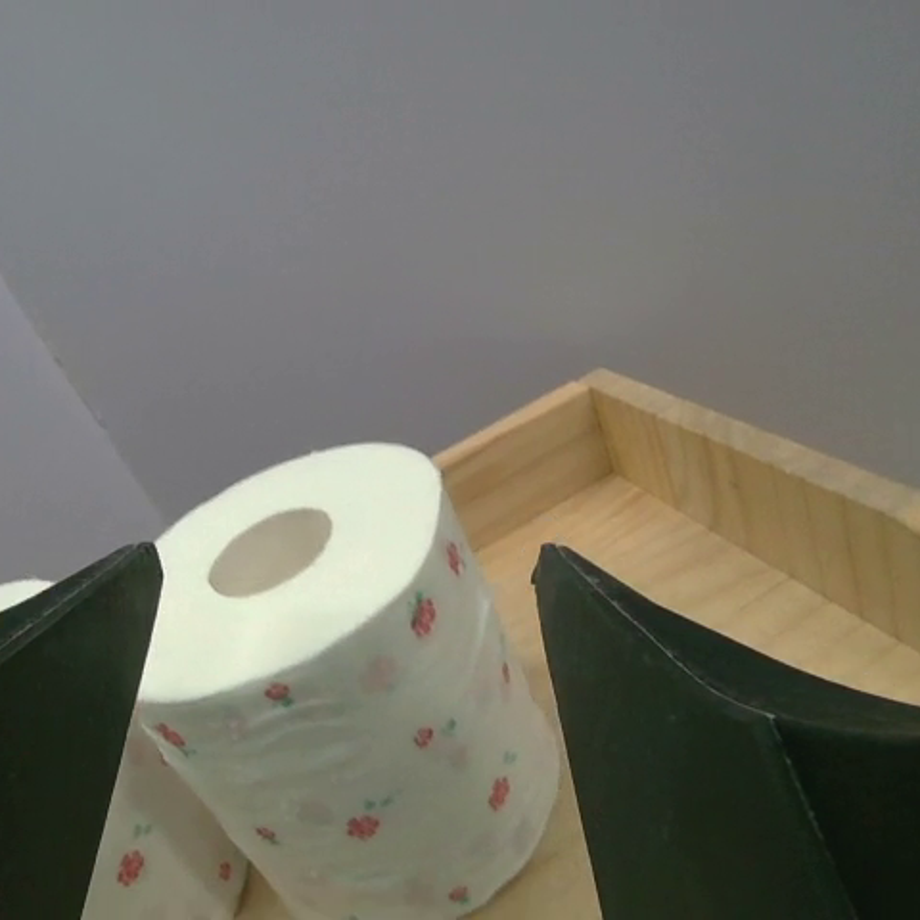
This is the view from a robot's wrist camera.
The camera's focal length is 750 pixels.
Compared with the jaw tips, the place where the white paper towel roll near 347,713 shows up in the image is lower.
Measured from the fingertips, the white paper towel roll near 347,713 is 0.050 m away.
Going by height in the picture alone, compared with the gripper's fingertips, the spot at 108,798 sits lower.
